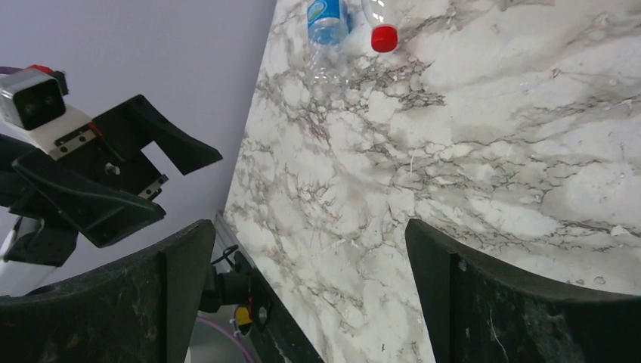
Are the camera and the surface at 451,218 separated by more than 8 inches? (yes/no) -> yes
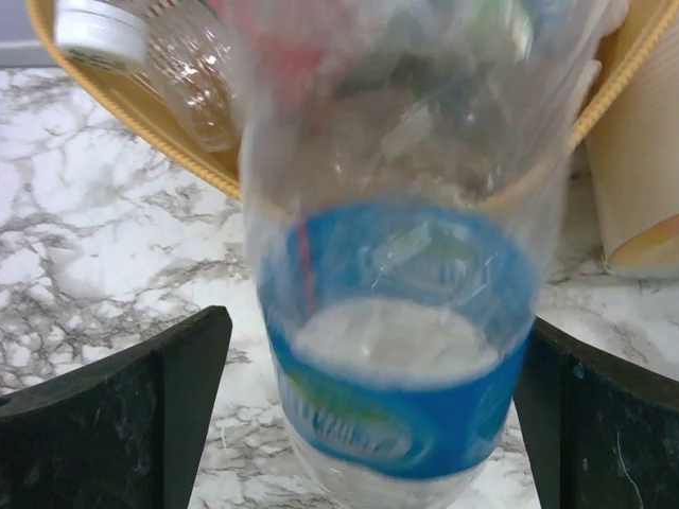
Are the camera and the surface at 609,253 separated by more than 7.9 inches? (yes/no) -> yes
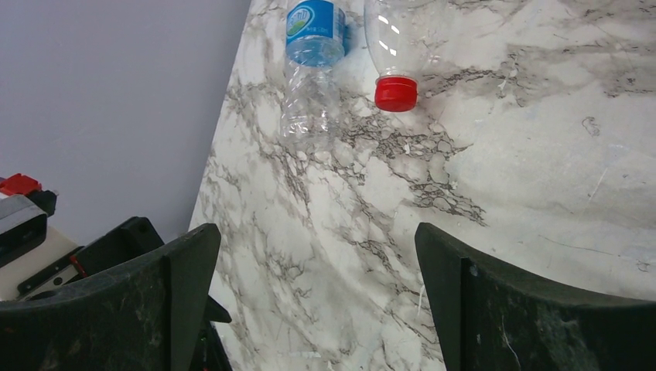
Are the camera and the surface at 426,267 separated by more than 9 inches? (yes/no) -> no
